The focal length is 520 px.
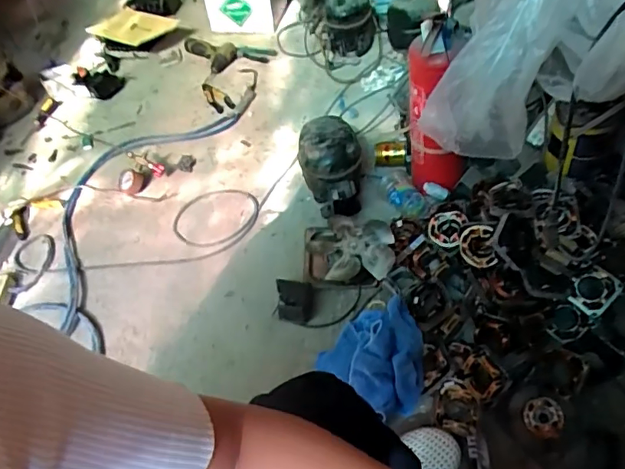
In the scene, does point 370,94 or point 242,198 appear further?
point 370,94

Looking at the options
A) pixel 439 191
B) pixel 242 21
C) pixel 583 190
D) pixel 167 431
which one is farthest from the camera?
pixel 242 21

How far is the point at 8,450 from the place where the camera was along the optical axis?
21.5 cm

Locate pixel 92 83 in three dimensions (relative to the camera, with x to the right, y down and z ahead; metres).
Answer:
(-0.685, -0.470, 1.669)

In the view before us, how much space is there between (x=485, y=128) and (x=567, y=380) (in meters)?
0.502

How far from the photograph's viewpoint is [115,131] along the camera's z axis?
1.649 metres

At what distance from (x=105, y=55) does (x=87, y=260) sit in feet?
2.743

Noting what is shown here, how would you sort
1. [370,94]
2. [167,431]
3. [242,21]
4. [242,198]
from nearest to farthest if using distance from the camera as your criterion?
[167,431] → [242,198] → [370,94] → [242,21]

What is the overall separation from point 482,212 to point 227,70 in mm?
1083

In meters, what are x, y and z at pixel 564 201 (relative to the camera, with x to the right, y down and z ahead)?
(0.471, -0.061, 0.944)

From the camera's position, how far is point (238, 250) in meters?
1.206

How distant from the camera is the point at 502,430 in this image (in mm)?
849

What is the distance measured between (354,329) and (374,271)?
12.3 centimetres

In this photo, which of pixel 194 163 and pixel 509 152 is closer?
pixel 509 152

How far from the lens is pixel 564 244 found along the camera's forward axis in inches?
37.47

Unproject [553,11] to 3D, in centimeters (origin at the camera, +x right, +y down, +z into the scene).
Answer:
(26.8, -24.7, 56.1)

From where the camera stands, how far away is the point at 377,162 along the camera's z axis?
1336 millimetres

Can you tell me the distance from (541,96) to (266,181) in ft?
2.301

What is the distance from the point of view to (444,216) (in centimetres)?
102.1

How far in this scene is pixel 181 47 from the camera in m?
1.711

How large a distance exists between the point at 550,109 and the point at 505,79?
26.74 inches

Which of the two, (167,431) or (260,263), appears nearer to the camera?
(167,431)

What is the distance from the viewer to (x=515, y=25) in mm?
587
